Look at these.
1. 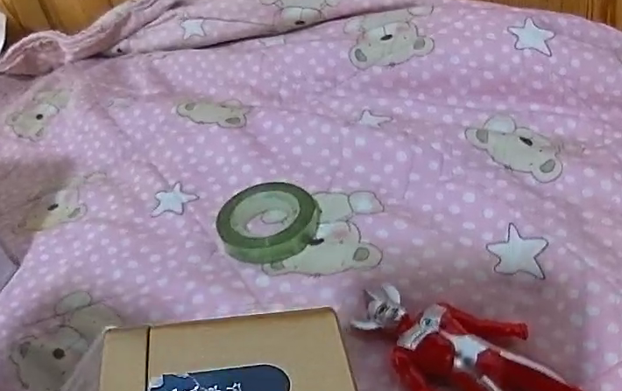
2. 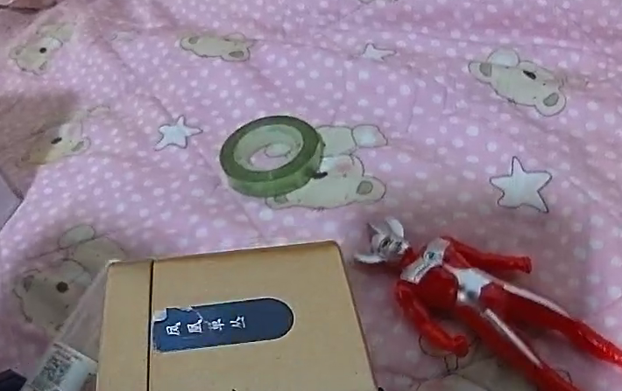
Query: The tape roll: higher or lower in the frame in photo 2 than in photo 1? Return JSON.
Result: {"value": "higher"}
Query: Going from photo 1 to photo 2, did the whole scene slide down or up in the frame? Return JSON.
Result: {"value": "up"}
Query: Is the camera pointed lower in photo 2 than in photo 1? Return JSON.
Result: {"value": "yes"}
